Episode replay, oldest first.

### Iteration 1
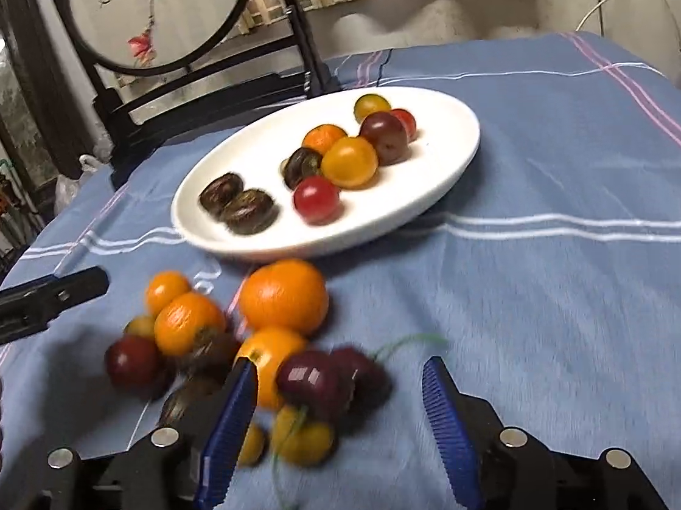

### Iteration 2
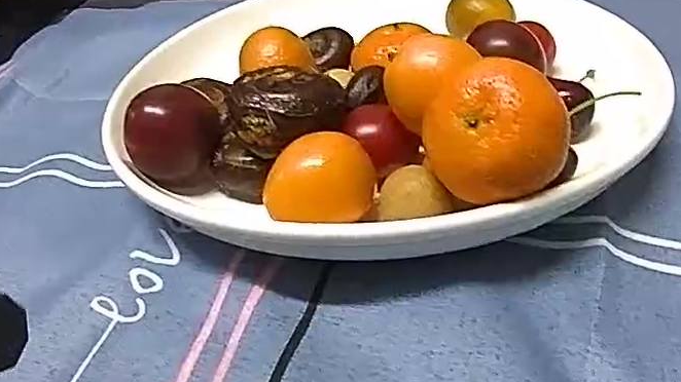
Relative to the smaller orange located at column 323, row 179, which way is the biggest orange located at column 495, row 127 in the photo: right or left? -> right
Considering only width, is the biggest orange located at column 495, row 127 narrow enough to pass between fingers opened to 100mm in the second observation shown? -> Yes
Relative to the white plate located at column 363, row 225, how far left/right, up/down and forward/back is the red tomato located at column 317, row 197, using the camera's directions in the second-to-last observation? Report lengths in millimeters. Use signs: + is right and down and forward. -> (-28, -24, 47)
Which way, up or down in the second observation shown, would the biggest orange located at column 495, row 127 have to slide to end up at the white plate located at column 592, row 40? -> up
